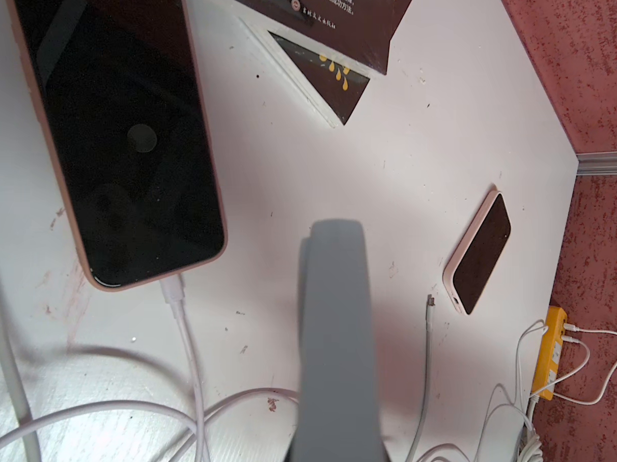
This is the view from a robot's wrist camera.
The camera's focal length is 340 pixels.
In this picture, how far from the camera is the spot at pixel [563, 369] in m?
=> about 0.618 m
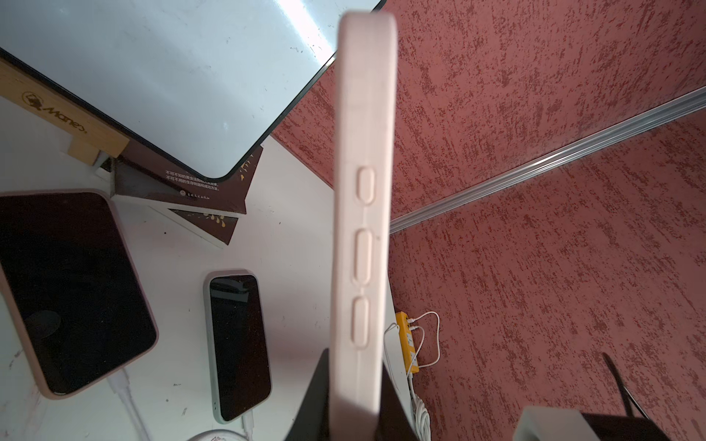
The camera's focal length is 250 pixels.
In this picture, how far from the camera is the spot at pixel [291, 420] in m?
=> about 0.339 m
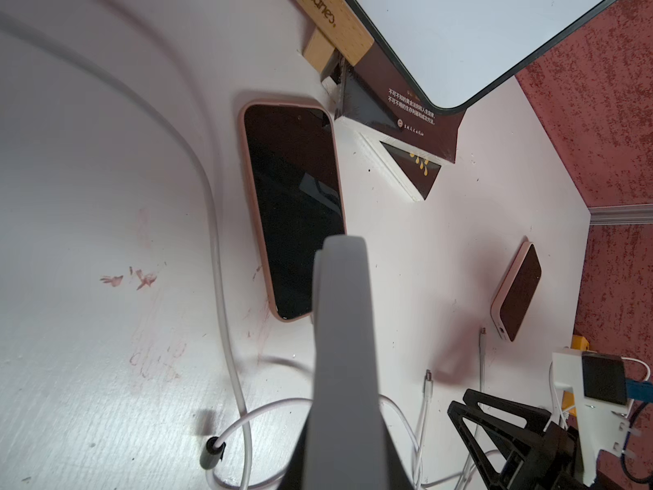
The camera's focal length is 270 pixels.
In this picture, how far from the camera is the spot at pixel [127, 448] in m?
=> about 0.169 m
